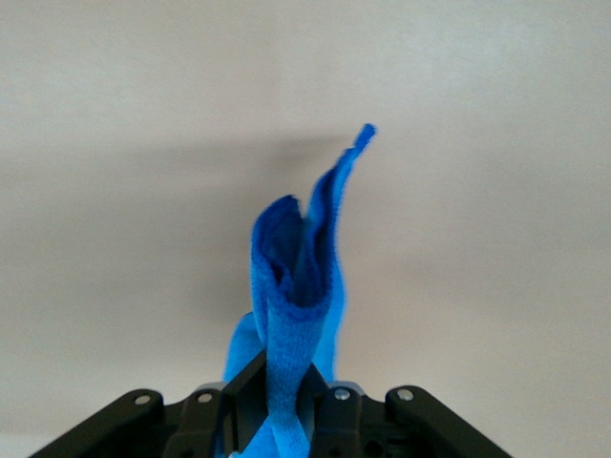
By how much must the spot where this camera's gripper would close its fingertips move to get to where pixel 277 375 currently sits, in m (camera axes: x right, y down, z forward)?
(0.000, -0.009, -0.036)

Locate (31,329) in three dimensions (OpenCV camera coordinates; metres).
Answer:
(-0.398, 0.143, 0.527)

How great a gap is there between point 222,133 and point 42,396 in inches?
20.43

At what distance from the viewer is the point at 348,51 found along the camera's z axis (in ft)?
1.145

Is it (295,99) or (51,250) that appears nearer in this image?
(295,99)

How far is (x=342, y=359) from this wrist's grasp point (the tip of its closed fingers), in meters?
0.328

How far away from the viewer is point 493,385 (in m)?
0.451

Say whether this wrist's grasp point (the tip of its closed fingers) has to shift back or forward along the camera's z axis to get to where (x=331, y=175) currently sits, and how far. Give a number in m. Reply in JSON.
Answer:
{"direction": "forward", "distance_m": 0.101}

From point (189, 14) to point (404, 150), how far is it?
25.0 centimetres

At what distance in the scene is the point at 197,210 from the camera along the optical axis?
0.428m

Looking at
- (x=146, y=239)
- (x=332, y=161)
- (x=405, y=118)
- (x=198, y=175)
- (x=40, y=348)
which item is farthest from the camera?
(x=40, y=348)

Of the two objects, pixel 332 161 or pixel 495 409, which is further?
pixel 495 409

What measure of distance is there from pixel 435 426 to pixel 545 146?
1.157 feet

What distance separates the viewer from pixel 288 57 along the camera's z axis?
358 millimetres

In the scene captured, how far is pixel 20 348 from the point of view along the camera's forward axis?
54.3 centimetres

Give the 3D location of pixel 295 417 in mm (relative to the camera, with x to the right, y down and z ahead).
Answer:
(-4, 54, 106)

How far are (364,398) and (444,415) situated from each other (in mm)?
25

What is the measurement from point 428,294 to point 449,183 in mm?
129

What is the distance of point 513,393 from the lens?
0.451 meters

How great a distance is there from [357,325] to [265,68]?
1.009ft

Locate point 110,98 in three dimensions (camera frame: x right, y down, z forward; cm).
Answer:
(-21.4, -14.3, 39.6)

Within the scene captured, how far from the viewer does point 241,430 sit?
0.302ft

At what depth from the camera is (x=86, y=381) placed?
1.798ft

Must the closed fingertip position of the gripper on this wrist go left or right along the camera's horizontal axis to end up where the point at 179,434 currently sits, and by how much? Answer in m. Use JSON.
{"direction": "left", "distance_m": 0.022}

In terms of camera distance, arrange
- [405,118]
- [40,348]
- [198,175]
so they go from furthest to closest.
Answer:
1. [40,348]
2. [198,175]
3. [405,118]

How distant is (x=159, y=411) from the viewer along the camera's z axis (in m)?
0.106

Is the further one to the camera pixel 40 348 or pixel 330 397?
pixel 40 348
